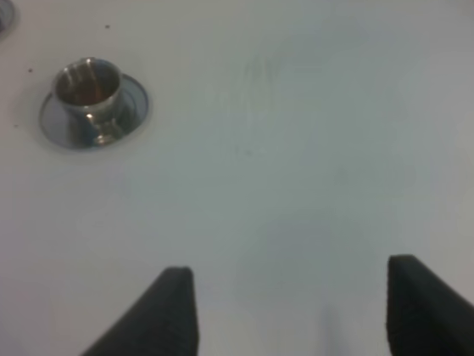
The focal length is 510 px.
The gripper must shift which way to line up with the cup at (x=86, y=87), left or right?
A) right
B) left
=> B
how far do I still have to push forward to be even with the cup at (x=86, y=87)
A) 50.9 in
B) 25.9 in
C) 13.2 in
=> C
